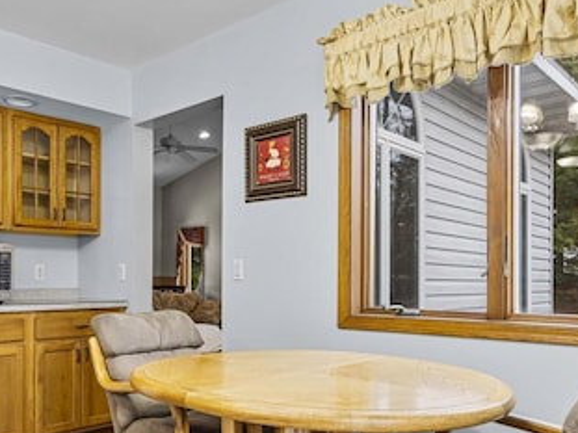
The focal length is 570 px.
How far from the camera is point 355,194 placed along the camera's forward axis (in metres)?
2.79

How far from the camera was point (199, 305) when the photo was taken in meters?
7.35

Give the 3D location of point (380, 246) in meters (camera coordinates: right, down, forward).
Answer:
(0.43, 0.16, 2.92)

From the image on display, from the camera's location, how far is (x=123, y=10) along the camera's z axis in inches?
123

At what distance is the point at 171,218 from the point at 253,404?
31.3ft

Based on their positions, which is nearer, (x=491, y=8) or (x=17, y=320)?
(x=491, y=8)

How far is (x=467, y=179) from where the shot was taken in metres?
2.91

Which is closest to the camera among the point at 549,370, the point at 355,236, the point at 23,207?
the point at 549,370

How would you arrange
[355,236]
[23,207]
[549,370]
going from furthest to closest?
[23,207]
[355,236]
[549,370]

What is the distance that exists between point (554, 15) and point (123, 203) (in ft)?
9.05

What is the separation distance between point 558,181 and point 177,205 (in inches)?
345

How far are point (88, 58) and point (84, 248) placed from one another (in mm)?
1372

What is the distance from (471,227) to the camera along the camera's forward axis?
9.29ft

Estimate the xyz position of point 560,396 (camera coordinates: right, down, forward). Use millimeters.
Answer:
(947, 650, 2142)

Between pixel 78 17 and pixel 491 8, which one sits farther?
pixel 78 17

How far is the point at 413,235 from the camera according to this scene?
2.98 m

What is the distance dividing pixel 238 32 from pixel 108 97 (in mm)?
1067

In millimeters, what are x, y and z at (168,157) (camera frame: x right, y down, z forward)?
(-1925, -913, 9006)

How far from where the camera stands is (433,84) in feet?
8.20

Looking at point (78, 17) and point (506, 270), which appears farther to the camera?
point (78, 17)

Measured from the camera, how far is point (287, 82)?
307cm

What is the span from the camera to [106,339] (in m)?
2.32

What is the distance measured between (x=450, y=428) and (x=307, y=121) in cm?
188
